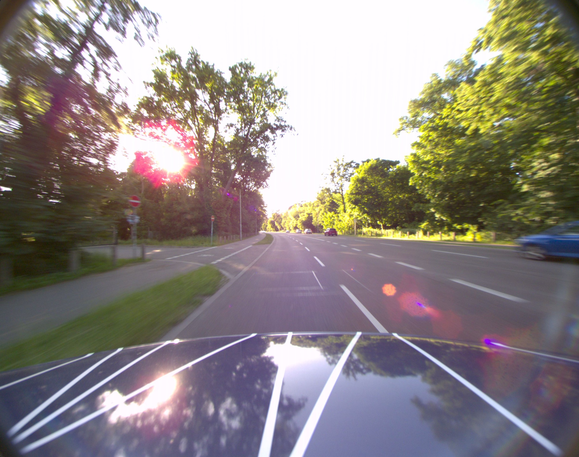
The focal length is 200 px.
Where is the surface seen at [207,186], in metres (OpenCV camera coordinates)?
(-11.16, -5.95, 27.20)

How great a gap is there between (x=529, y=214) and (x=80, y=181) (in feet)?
80.3

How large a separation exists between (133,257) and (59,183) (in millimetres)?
8018

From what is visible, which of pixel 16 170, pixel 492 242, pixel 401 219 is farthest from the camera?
pixel 401 219

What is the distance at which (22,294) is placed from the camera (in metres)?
5.21

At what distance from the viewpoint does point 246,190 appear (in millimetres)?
49094

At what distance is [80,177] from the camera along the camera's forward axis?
7.06 metres

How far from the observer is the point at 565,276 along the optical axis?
5668mm

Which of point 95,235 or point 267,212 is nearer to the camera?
point 95,235

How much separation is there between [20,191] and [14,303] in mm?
3966

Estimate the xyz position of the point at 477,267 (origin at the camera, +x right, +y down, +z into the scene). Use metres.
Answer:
(6.67, 1.32, 7.28)

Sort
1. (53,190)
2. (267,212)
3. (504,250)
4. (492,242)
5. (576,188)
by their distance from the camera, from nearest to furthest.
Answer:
(53,190) < (504,250) < (576,188) < (492,242) < (267,212)

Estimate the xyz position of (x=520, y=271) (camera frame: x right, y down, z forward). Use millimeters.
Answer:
(7267, 1298, 6434)

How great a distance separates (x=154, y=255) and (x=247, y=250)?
21.1ft

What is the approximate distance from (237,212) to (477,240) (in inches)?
1373

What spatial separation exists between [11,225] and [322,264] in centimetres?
987

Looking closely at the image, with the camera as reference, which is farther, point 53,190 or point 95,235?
point 95,235

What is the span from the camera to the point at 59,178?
6.35 metres

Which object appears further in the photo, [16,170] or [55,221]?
[55,221]

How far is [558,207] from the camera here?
1163 cm

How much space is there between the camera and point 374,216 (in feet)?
108

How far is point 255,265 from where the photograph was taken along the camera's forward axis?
9738mm

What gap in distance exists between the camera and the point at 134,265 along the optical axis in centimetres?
958
